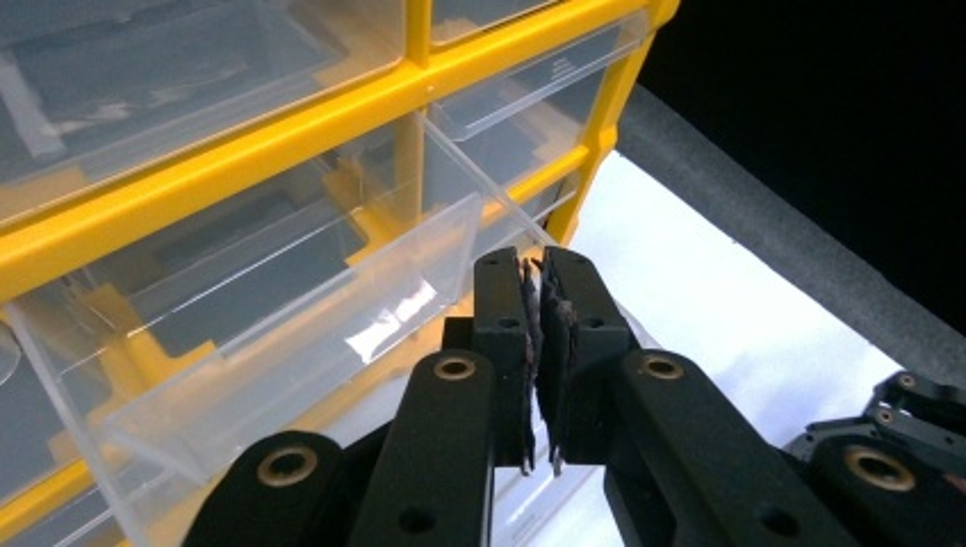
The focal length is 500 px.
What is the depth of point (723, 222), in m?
1.224
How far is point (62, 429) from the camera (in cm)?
15.2
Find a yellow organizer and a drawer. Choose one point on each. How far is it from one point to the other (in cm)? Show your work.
Yellow organizer: pixel (55, 240), depth ~ 10.7 cm
Drawer: pixel (326, 320), depth ~ 14.1 cm
Difference across the image ~ 5.3 cm
Depth difference = 14.1 - 10.7 = 3.4 cm
Total distance = sqrt(difference across the image**2 + depth difference**2) = sqrt(5.3**2 + 3.4**2) = 6.3 cm
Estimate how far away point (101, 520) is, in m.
0.179
